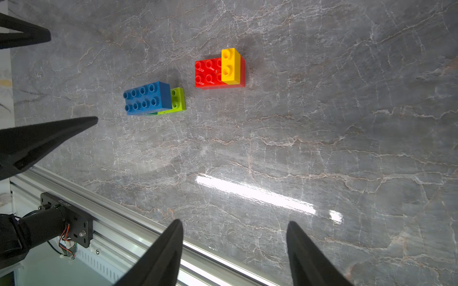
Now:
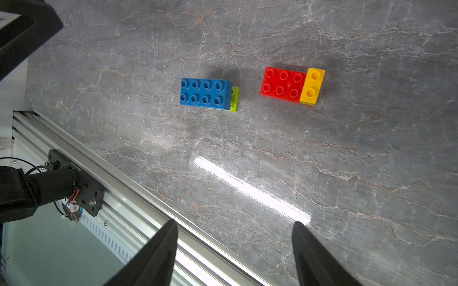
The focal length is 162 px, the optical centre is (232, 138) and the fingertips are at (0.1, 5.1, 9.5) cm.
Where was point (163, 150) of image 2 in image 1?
[133, 165]
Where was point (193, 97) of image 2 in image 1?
[134, 105]
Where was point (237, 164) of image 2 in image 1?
[196, 160]
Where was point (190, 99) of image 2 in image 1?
[133, 107]
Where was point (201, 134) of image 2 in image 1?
[161, 140]
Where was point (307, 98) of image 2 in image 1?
[225, 77]
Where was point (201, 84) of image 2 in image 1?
[139, 90]
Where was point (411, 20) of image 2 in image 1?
out of view
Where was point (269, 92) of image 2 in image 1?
[201, 83]
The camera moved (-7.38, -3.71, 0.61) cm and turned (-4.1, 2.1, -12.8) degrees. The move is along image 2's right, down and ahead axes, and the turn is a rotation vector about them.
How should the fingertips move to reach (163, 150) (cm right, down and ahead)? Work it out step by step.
In image 1: (133, 165)
Lens distortion: small
Corrected for the turn = (133, 165) rotated by (4.1, -2.1, 12.8) degrees = (123, 130)
Disparity in x = 123 − 163 = -40 px
Pixels from centre = 123 − 232 = -109 px
Depth = (focal length × move right − pixels from centre × move ahead) ÷ disparity = (162 × (-7.38) − (-109) × 0.61) ÷ (-40) = (-1195.56 − (-66.49)) ÷ (-40) = -1129.07 ÷ (-40) = 28.2 cm
Right of the camera ≈ -12.1 cm
Down from the camera ≈ 1.9 cm
Offset = (right, down, depth) − fingertips = (-12.1, 1.9, 28.2) − (0.1, 5.1, 9.5) = (-12.2, -3.2, 18.7) cm
Between the fingers? no
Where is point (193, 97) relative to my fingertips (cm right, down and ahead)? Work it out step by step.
In image 1: (134, 105)
Lens distortion: small
Corrected for the turn = (134, 105) rotated by (4.1, -2.1, 12.8) degrees = (135, 69)
Disparity in x = 135 − 193 = -58 px
Pixels from centre = 135 − 232 = -97 px
Depth = (focal length × move right − pixels from centre × move ahead) ÷ disparity = (162 × (-7.38) − (-97) × 0.61) ÷ (-58) = (-1195.56 − (-59.17)) ÷ (-58) = -1136.39 ÷ (-58) = 19.6 cm
Right of the camera ≈ -4.8 cm
Down from the camera ≈ -4.7 cm
Offset = (right, down, depth) − fingertips = (-4.8, -4.7, 19.6) − (0.1, 5.1, 9.5) = (-4.9, -9.8, 10.1) cm
Between the fingers? no
